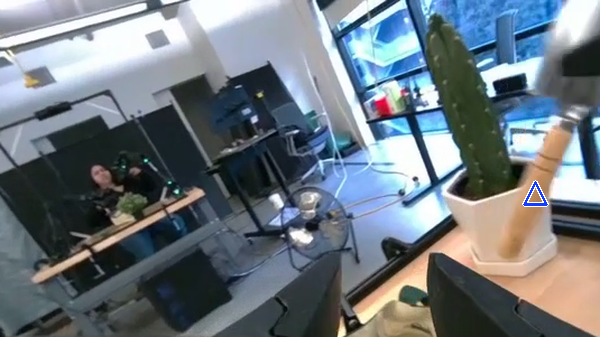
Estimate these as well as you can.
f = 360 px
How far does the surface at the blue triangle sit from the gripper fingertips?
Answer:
16.0 cm
